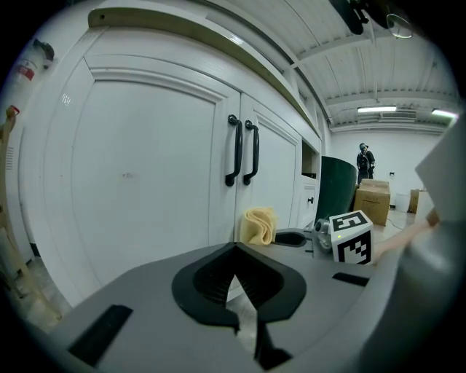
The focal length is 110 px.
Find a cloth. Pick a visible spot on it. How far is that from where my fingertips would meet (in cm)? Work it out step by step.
Where the fingertips would meet: pixel (240, 237), depth ≈ 11.0 cm
Cloth: pixel (258, 225), depth ≈ 16.4 cm
Forward = object depth - fingertip depth = 16.4 - 11.0 = 5.4 cm
Right of the fingertips ≈ 3.2 cm
Down from the fingertips ≈ 0.6 cm
Total distance = sqrt(forward^2 + right^2 + down^2) = sqrt(5.4^2 + 3.2^2 + 0.6^2) = 6.3 cm
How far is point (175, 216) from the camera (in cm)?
13.8
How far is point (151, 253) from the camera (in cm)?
11.9
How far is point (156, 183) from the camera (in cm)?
12.2
